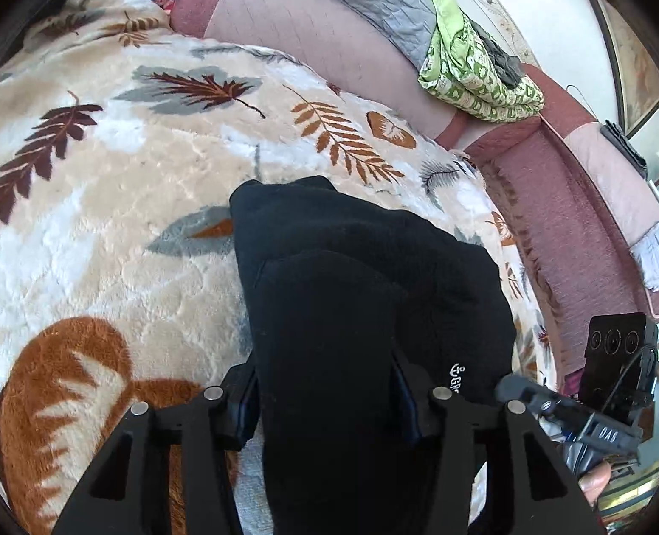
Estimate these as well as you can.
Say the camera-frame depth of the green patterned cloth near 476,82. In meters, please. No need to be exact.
~0.37 m
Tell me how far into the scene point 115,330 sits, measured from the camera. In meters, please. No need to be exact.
~0.08 m
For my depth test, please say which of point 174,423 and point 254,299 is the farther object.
point 254,299
